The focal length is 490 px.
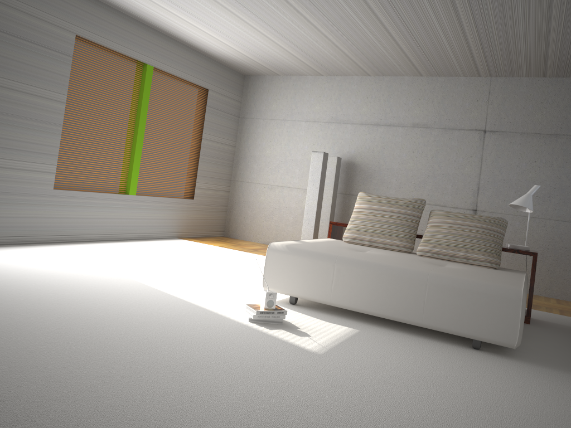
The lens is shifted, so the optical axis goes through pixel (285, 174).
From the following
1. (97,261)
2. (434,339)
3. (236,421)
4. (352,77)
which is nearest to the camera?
(236,421)

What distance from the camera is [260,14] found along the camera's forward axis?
20.1 ft

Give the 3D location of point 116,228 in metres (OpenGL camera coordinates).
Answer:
(-2.40, -0.76, -7.00)

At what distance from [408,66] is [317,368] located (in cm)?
567

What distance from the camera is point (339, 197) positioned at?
27.8 ft

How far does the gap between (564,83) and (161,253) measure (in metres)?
6.12

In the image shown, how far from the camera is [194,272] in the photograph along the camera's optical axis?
5.39 meters

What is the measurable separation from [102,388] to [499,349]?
2.96m

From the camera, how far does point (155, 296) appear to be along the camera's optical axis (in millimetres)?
4096

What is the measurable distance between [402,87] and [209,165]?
11.8 feet

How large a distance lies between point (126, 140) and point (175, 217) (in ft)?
5.16

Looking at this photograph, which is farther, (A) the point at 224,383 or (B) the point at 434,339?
(B) the point at 434,339

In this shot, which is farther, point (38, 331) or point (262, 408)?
point (38, 331)

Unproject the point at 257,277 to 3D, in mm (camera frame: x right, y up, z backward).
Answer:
(-318, -1162, -5574)

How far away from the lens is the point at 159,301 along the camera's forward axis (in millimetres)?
3952

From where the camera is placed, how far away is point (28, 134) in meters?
5.67

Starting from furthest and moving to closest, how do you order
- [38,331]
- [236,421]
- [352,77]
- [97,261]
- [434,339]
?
[352,77] → [97,261] → [434,339] → [38,331] → [236,421]

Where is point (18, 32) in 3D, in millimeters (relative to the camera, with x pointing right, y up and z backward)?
(-2948, 1567, -5435)

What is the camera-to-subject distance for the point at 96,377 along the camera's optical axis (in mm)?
2367

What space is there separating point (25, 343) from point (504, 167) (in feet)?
21.9

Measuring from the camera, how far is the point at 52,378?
2293mm

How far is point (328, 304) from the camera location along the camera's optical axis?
166 inches

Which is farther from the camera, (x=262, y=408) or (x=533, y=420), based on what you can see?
(x=533, y=420)
